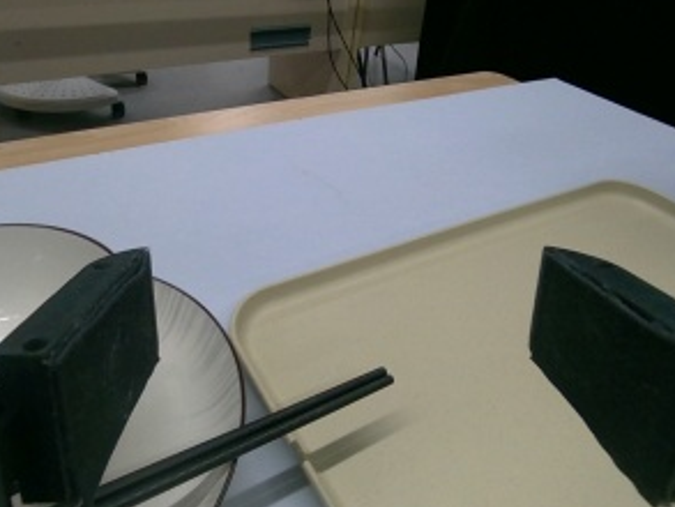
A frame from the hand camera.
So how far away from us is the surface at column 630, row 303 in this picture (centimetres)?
Approximately 7.8cm
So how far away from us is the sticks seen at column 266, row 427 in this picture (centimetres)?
Approximately 18.6cm
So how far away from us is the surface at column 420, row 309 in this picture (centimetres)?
Approximately 30.2cm
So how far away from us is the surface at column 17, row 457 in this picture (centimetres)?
Approximately 6.3cm
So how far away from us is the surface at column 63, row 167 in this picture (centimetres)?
Approximately 38.0cm
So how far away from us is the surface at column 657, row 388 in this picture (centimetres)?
Approximately 7.2cm
